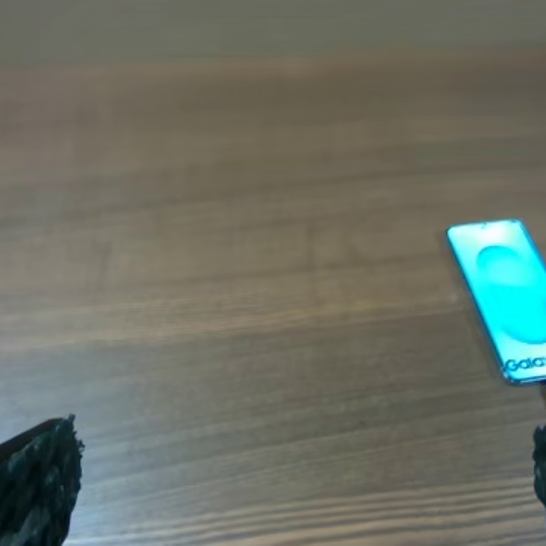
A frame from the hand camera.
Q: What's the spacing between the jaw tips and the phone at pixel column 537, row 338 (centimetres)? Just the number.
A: 31.0
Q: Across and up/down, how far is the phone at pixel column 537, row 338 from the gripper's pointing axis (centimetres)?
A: 16.1 to the right; 12.9 down
